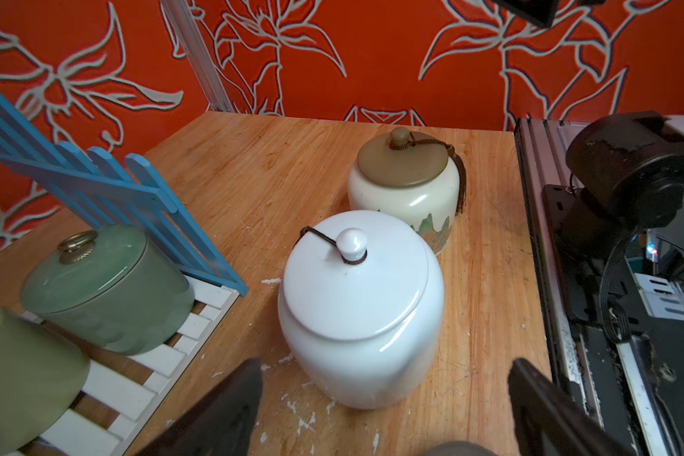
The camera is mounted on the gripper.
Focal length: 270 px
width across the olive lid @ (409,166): 93 mm
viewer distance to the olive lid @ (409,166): 265 mm
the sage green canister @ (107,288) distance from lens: 199 mm
